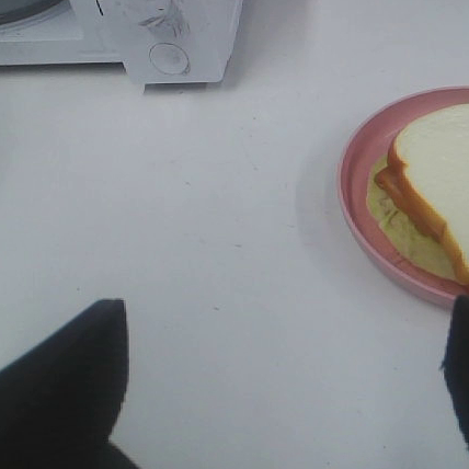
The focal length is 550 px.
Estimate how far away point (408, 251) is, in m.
0.384
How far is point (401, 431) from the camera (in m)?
0.331
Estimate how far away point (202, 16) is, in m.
0.474
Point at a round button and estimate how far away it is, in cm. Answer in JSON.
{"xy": [169, 57], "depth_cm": 50.9}
